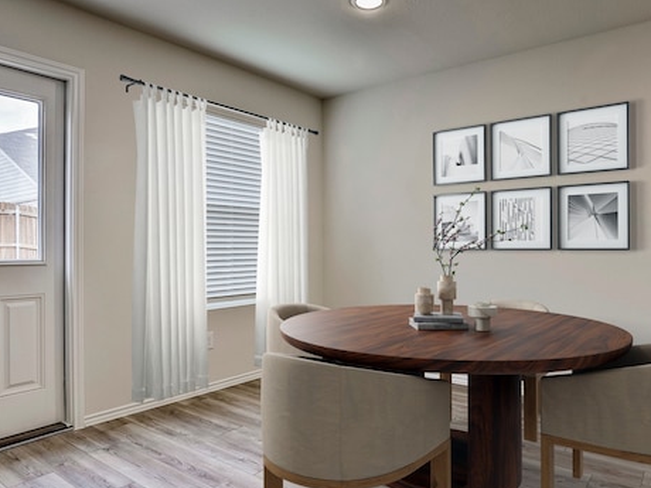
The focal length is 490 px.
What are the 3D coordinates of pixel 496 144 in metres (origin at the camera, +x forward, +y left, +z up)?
(3.60, -1.27, 0.74)

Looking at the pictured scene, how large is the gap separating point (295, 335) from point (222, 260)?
1.99 meters

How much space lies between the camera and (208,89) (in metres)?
3.62

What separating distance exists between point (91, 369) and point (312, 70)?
8.75ft

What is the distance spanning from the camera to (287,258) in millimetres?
4101

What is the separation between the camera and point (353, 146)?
442 centimetres

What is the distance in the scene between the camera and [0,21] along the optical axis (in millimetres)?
2594

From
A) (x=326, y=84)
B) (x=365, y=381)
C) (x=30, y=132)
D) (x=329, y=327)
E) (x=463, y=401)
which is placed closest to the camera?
(x=365, y=381)

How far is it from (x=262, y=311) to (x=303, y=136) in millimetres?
1587

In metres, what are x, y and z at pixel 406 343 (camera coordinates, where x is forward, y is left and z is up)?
(1.78, -0.30, -0.36)

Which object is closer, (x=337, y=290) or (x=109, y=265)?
(x=109, y=265)

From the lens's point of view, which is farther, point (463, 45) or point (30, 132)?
point (463, 45)

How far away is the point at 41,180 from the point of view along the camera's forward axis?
281 cm

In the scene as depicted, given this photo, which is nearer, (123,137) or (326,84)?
(123,137)

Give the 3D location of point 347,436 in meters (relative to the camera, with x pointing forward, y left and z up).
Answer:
(1.50, -0.07, -0.60)

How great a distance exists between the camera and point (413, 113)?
403 cm

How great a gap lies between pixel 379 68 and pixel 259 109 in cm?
103

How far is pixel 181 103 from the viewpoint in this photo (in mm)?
3339

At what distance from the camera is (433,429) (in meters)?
1.65

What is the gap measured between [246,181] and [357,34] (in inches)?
56.2

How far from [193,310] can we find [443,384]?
214 centimetres

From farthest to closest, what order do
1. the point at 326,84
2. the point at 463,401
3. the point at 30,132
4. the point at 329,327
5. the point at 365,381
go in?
the point at 326,84, the point at 463,401, the point at 30,132, the point at 329,327, the point at 365,381

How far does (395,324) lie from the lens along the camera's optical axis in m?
2.19
